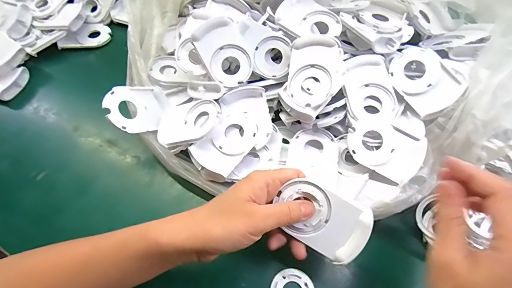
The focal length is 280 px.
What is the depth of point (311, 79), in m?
0.326
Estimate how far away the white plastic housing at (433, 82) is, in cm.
33.0
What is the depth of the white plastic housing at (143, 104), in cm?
34.5
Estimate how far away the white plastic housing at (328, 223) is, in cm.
24.9
